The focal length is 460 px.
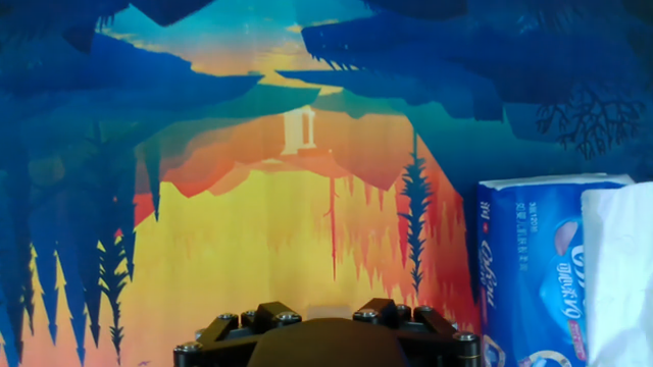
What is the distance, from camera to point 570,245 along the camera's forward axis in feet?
0.916

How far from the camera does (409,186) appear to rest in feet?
1.043

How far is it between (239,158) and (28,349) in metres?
0.191

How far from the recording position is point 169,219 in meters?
0.307

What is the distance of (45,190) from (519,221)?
0.985 ft

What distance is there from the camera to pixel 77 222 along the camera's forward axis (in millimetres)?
303

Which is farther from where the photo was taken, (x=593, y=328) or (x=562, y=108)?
(x=562, y=108)

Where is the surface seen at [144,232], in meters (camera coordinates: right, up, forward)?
(-0.124, -0.029, 0.306)

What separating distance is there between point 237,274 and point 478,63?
21.7 cm

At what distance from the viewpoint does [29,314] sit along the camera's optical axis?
1.005ft

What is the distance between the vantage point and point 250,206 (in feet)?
1.017

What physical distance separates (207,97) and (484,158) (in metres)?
0.191

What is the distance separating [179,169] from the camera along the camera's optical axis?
30.4cm

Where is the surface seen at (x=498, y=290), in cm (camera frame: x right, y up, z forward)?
(10.7, -6.4, 29.4)

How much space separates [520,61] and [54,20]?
304 millimetres

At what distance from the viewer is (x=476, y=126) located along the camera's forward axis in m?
0.317

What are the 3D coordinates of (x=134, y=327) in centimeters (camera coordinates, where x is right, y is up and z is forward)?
(-13.3, -9.3, 31.2)

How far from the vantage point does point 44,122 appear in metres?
0.295

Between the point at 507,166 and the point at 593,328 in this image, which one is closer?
the point at 593,328

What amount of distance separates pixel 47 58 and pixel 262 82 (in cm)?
13.5

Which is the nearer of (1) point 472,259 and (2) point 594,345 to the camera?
(2) point 594,345
